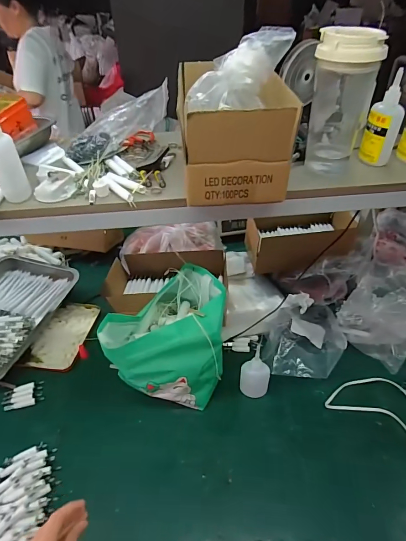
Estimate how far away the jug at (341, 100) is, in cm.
51.6
